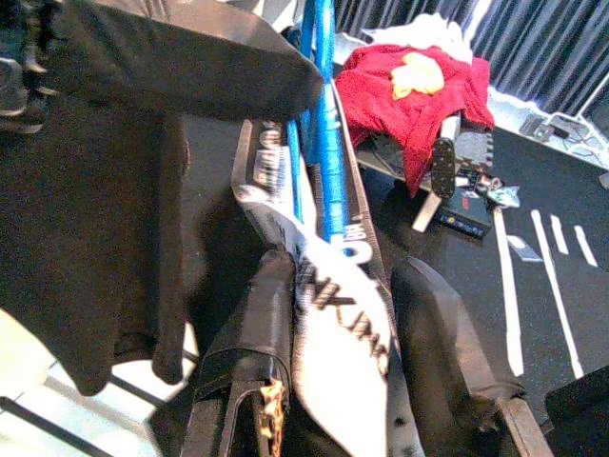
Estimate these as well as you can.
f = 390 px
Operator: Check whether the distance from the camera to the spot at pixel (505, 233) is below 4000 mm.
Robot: yes
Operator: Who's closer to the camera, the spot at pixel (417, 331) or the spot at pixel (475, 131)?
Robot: the spot at pixel (417, 331)
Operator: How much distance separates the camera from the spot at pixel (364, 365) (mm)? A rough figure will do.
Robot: ~79 mm
